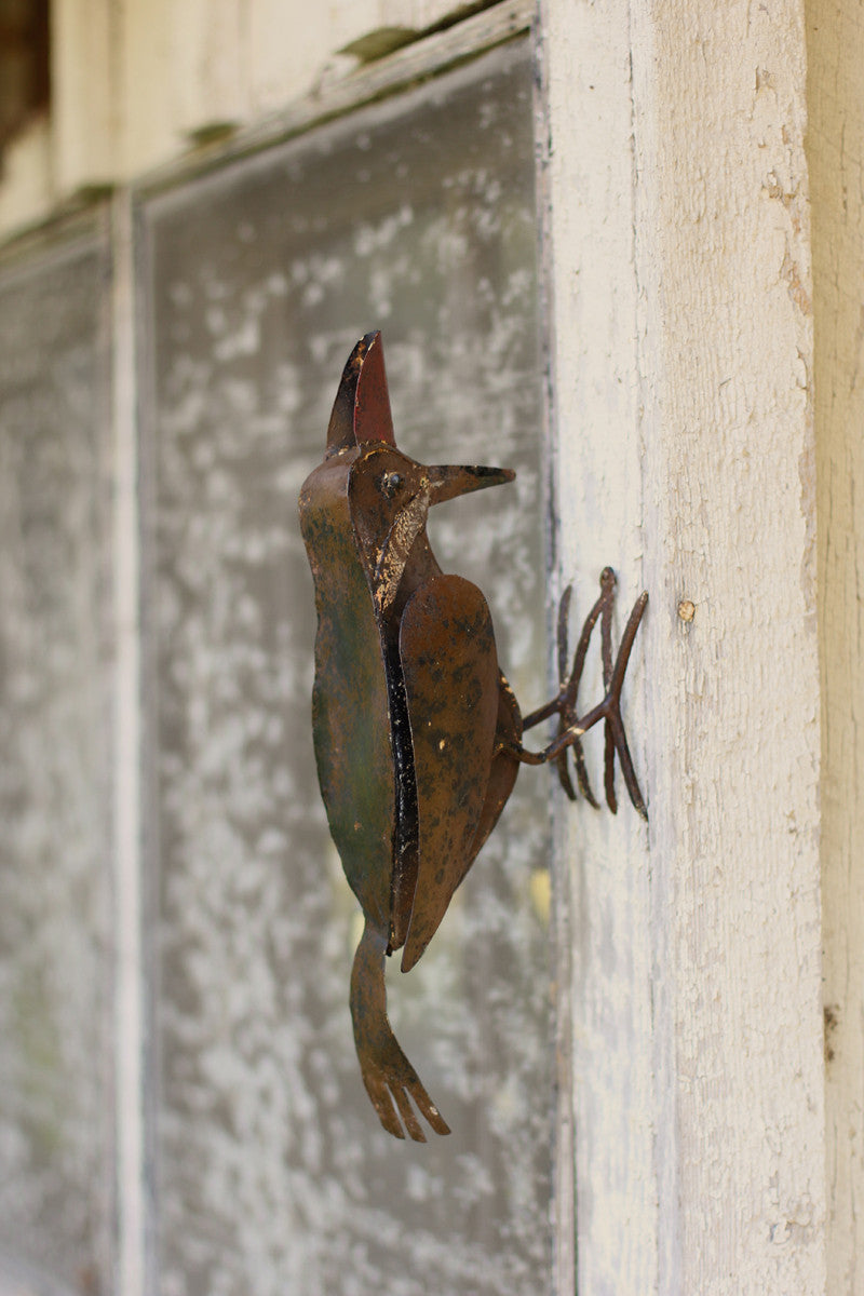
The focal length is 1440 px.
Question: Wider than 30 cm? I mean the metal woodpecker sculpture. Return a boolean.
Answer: False

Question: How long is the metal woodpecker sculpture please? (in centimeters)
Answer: 32.0 cm

